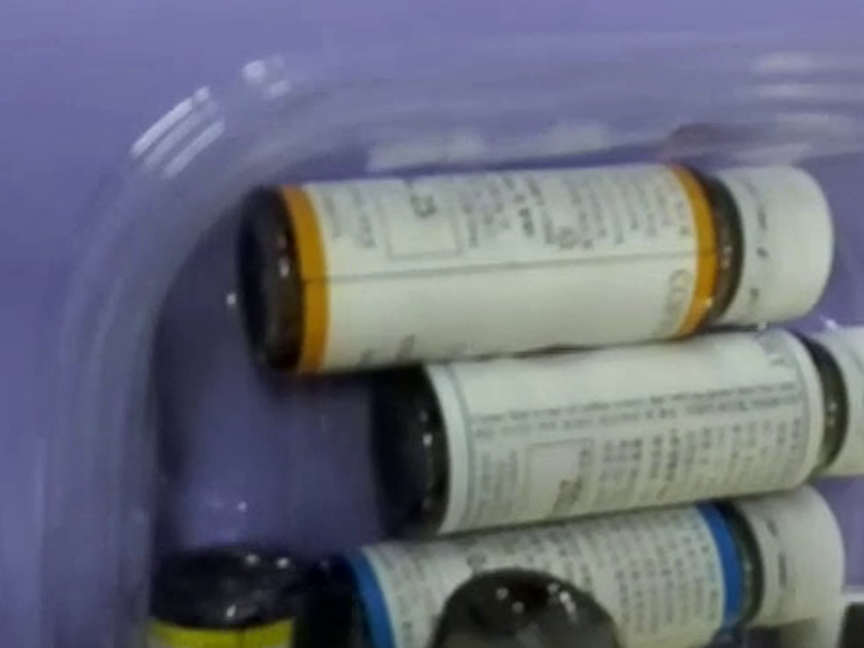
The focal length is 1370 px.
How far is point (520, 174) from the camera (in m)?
0.175
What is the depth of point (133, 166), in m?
0.179
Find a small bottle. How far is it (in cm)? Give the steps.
Location: (553, 257)
Opposite edges: (241, 283), (834, 236)
Size in pixels = √((834 - 241)² + (283 - 236)²) = 595 px
Real size ≈ 8.0 cm
Depth = focal length · real size / size in pixels = 1370 · 8.0 / 595 = 18.4 cm
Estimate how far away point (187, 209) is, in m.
0.183
